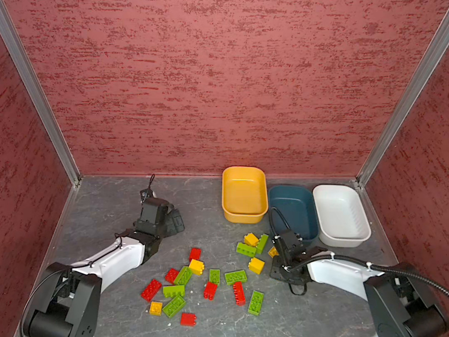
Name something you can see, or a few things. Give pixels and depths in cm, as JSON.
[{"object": "small orange lego brick", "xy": [155, 308], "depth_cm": 88.4}]
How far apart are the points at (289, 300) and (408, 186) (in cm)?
55.9
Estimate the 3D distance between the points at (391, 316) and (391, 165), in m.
0.807
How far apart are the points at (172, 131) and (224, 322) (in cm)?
67.0
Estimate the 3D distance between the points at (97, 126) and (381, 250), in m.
1.101
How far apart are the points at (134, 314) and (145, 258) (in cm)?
28.6
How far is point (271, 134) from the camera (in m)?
1.101
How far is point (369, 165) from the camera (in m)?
1.197
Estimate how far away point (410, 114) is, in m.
1.005
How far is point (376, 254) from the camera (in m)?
1.019
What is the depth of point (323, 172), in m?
1.272
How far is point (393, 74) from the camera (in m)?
0.941
